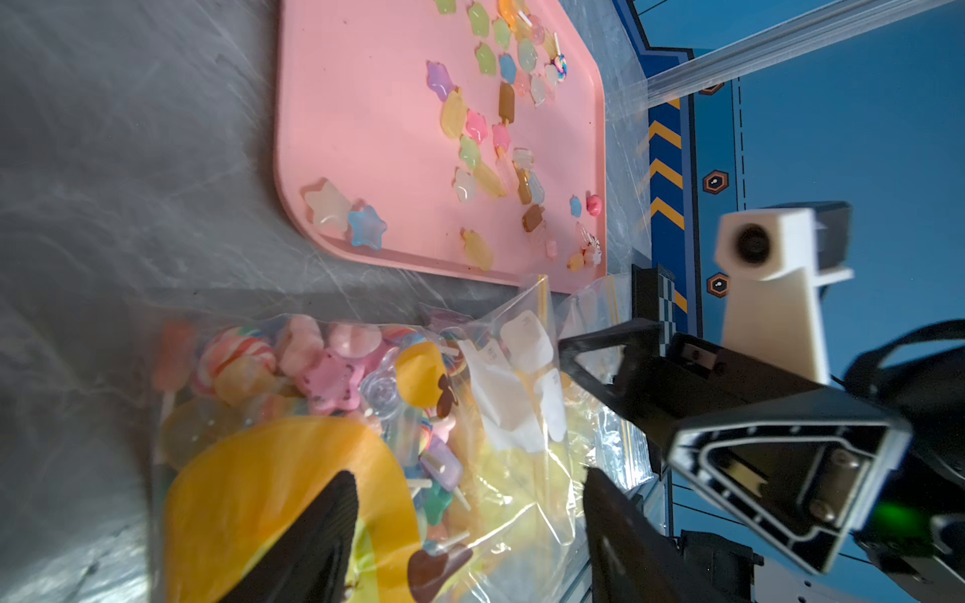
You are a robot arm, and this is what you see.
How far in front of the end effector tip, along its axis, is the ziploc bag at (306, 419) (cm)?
1.7 cm
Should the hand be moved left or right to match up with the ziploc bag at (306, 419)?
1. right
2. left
2. left
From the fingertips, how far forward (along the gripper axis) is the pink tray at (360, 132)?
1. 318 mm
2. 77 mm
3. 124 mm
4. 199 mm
3. 124 mm
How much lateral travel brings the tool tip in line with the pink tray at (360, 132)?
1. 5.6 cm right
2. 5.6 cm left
2. 5.6 cm left
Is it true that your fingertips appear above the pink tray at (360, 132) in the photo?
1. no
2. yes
1. no
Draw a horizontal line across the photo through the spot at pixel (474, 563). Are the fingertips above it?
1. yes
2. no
1. yes
